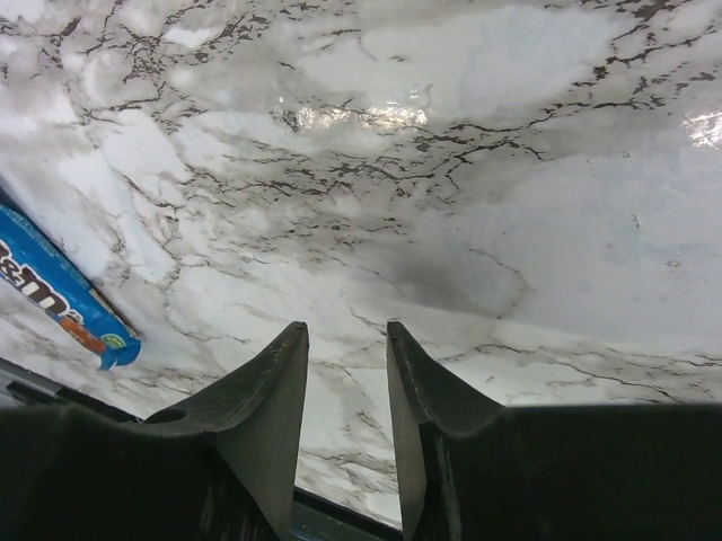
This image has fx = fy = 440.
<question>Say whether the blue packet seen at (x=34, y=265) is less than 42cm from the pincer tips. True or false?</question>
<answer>true</answer>
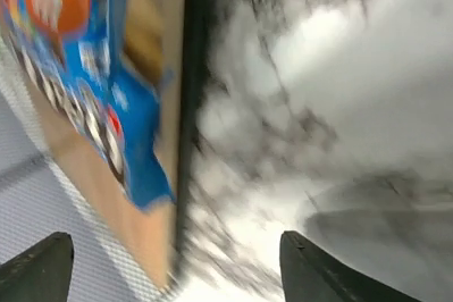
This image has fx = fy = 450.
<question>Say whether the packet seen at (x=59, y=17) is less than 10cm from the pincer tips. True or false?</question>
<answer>true</answer>
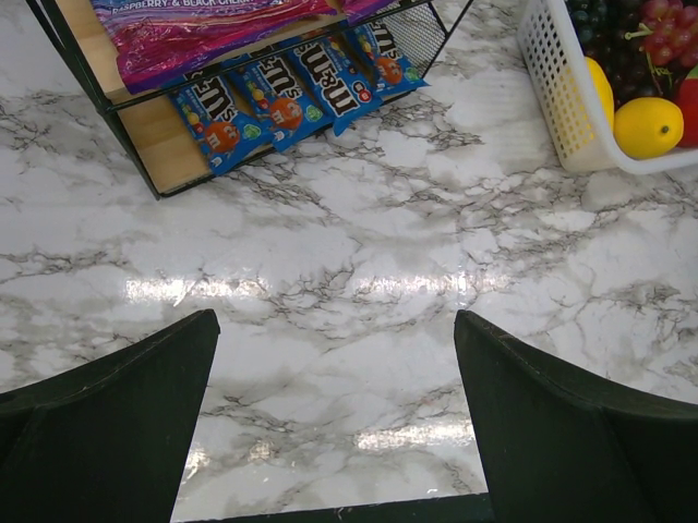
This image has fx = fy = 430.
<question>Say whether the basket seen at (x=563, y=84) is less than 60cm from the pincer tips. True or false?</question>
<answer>true</answer>
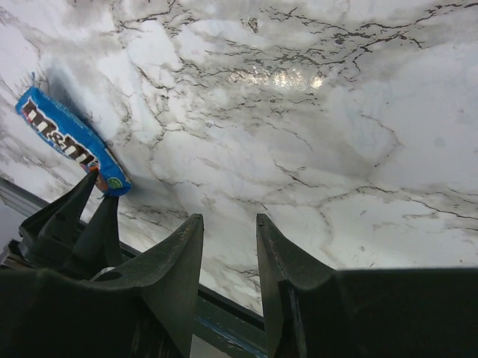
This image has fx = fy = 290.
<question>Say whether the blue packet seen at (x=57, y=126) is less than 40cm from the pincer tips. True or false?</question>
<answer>true</answer>
